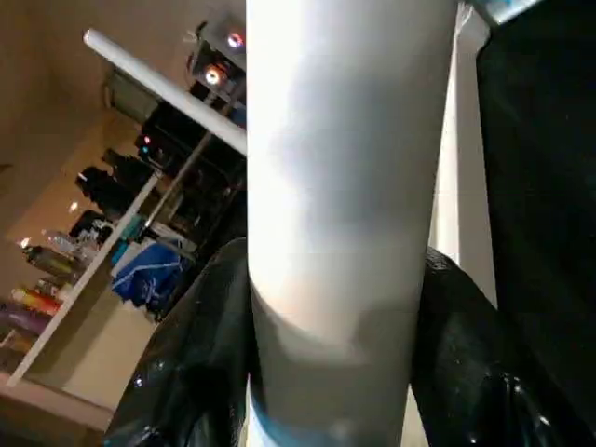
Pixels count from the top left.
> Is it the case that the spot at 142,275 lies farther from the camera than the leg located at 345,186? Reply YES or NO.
YES
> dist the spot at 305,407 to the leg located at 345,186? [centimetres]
Roughly 5.0 centimeters.
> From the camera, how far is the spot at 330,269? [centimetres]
Approximately 6.9 centimeters.
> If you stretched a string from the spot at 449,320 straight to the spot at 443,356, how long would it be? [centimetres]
It's about 0.7 centimeters.
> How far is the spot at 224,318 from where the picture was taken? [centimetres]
It's about 7.1 centimeters away.
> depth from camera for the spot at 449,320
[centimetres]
The spot at 449,320 sits about 7.4 centimeters away.
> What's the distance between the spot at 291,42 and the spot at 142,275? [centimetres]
That's roughly 158.9 centimeters.
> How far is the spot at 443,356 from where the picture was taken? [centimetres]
Maybe 7.3 centimeters.
